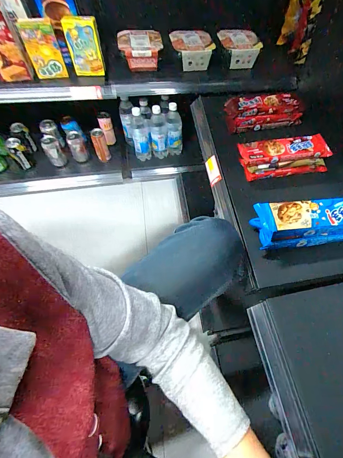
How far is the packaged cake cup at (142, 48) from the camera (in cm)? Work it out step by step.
Opposite edges: (117, 47), (163, 47)
Real span: about 16.1 cm
Apparent span = 163 - 117 = 46 px
Focal length: about 270 px
Depth = focal length * real span / apparent span = 270 * 16.1 / 46 = 94.5 cm
